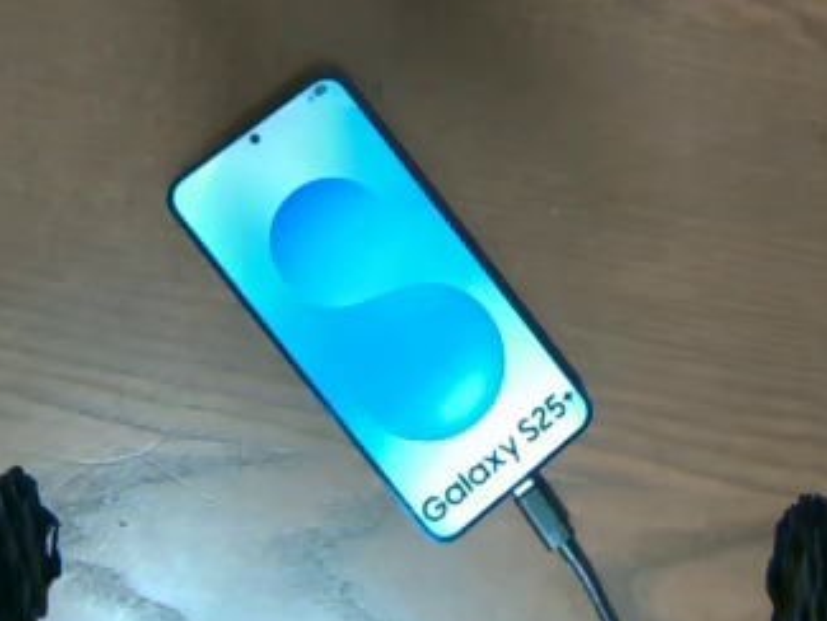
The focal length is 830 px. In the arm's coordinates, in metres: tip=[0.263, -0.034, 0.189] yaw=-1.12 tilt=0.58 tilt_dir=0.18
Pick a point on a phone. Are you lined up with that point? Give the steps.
Phone: pixel (316, 217)
Going straight down, the gripper lands at: (308, 401)
Gap right in the picture ≈ 0.001 m
Gap up in the picture ≈ 0.063 m
Picture right, in the arm's axes = (cos(yaw), sin(yaw)) = (cos(-1.12), sin(-1.12)) = (0.436, -0.900)
Picture up, in the arm's axes = (-sin(yaw), cos(yaw)) = (0.900, 0.436)
Move = gap right × picture right + gap up × picture up = 0.001 × (0.436, -0.900) + 0.063 × (0.900, 0.436) = (0.057, 0.027) m
Goal = tip + move = (0.263, -0.034) + (0.057, 0.027) = (0.320, -0.007) m
Distance to move = √(0.057² + 0.027²) = 0.063 m
Lined up (within 0.02 m)? 0.063 ≥ 0.02, so no
